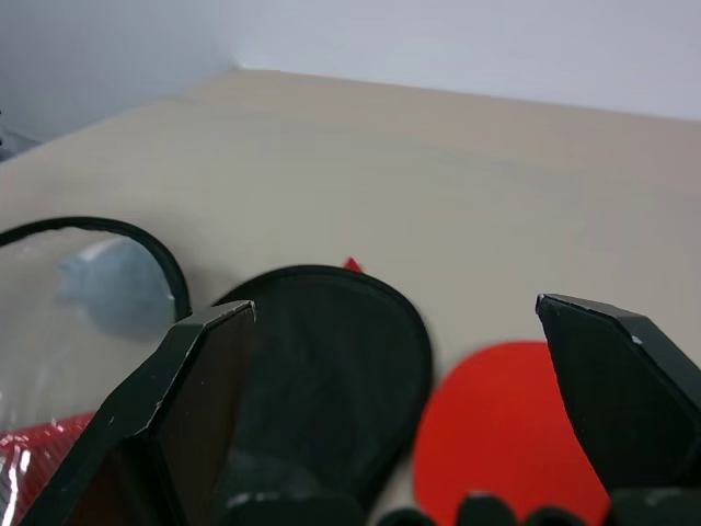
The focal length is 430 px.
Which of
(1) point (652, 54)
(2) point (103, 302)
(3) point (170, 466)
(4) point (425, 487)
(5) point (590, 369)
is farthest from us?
(1) point (652, 54)

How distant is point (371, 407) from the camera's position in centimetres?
27.3

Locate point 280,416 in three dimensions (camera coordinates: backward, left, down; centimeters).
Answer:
(-27.4, 4.1, 9.8)

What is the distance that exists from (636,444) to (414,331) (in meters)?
0.246

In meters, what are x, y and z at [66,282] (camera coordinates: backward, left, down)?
(-0.318, 0.208, 0.014)

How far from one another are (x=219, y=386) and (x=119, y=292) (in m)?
0.275

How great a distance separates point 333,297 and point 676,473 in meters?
0.292

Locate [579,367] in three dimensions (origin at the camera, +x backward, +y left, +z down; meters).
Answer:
(-0.084, -0.046, 0.021)

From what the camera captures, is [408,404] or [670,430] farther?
[408,404]

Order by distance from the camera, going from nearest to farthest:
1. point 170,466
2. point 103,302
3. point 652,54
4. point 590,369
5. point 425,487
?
point 170,466
point 590,369
point 425,487
point 103,302
point 652,54

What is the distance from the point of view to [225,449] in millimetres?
78

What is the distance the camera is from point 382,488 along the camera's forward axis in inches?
9.42

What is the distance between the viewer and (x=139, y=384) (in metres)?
0.064

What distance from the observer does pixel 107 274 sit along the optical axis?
308mm

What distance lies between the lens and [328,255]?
392 mm

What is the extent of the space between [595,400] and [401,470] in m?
0.191

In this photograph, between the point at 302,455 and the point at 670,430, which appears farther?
the point at 302,455

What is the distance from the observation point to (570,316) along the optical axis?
0.289 ft

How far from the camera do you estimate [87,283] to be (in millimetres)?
307

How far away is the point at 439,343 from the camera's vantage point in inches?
12.03

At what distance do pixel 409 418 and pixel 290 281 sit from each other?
153 millimetres
